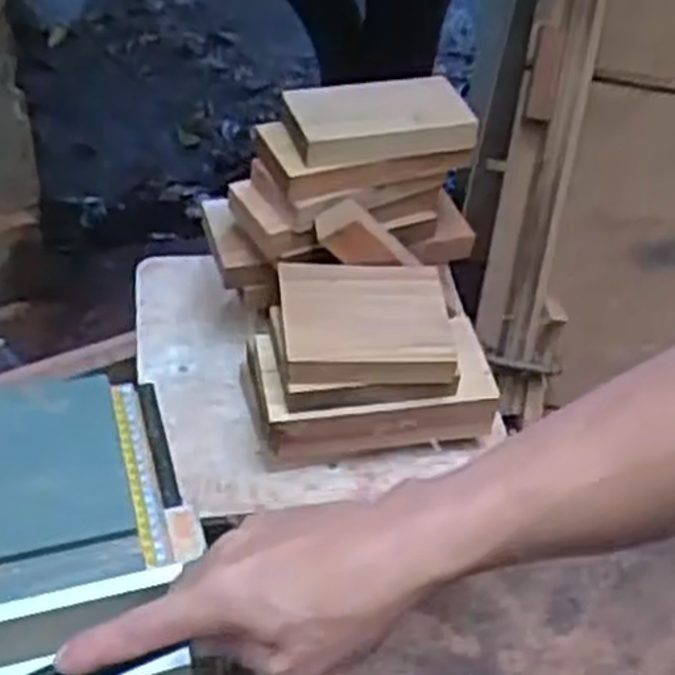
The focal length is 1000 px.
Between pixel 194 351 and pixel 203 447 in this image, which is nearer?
pixel 203 447

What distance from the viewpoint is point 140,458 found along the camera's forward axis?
767 millimetres

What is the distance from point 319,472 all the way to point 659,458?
93.0 centimetres

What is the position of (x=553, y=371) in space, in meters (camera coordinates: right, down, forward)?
(0.419, 0.066, 1.928)

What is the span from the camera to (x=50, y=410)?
0.75 meters

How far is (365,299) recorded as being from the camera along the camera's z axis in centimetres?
130.1

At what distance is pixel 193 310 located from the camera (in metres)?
1.57

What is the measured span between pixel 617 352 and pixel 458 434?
74.6cm

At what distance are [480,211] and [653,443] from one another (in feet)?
5.04

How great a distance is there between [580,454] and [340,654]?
13.7cm

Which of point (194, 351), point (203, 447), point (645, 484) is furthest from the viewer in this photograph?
point (194, 351)

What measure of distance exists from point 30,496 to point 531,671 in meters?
1.18

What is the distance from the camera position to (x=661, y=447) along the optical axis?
1.427ft

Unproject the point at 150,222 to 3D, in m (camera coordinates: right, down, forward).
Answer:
(-0.535, -0.332, 2.888)

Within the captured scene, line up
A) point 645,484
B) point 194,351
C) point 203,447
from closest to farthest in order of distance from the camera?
point 645,484
point 203,447
point 194,351

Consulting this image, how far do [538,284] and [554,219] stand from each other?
0.13 meters

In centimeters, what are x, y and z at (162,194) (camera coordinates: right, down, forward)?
(-50.7, -41.6, 291.6)

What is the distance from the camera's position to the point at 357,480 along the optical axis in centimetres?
137.0

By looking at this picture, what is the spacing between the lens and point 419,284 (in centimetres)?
134.8

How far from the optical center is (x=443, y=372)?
49.50 inches

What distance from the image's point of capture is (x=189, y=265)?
5.337 feet

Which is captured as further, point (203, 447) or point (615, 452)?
point (203, 447)

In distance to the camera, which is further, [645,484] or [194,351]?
[194,351]
